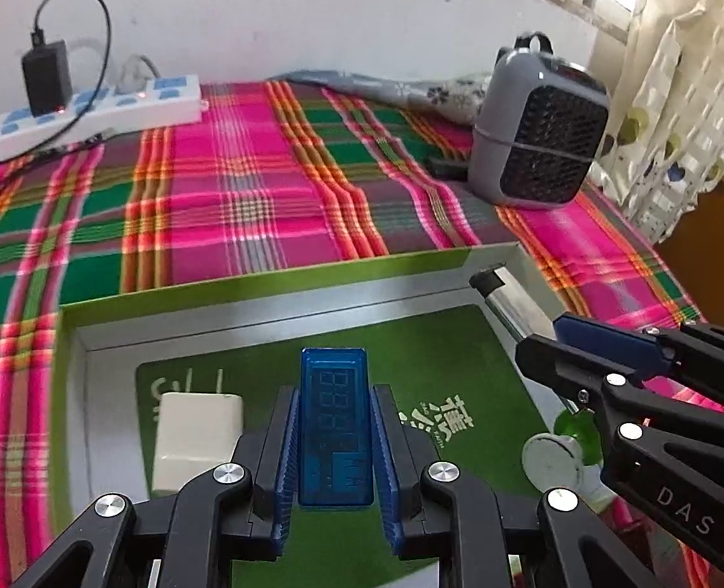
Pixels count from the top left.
| larger camera distance point [188, 179] or point [440, 507] | point [188, 179] |
| depth to point [225, 259] | 21.0 cm |
| point [512, 116] vs point [435, 396] closest | point [435, 396] |
| camera range to point [363, 470] | 10.5 cm |
